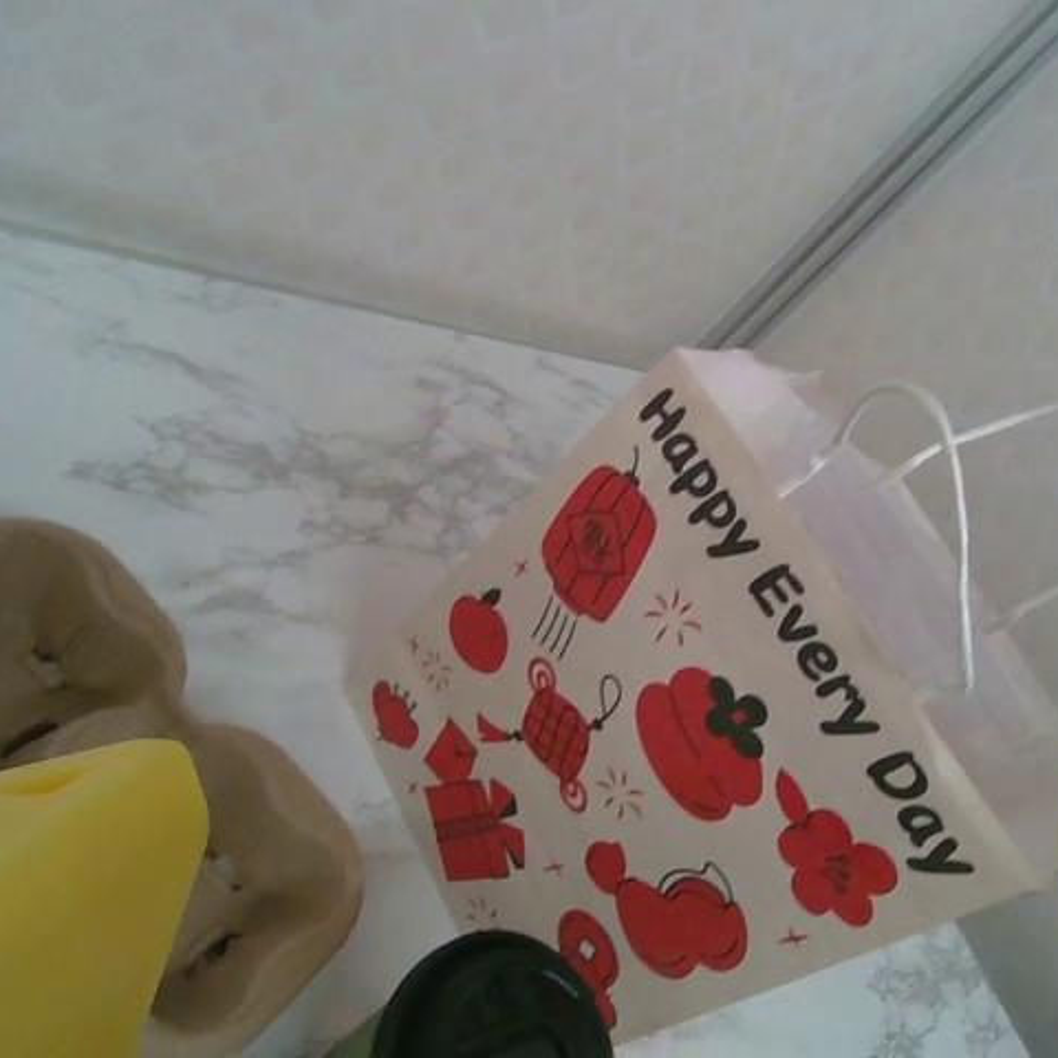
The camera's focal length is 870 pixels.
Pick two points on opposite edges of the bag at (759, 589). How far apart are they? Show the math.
Real size ≈ 21.0 cm
Endpoints: (670, 355), (892, 940)
Size in pixels = sqrt((892 - 670)^2 + (940 - 355)^2) = 626 px
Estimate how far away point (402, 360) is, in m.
0.641
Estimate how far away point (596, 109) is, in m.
0.605
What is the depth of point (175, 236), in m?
0.554
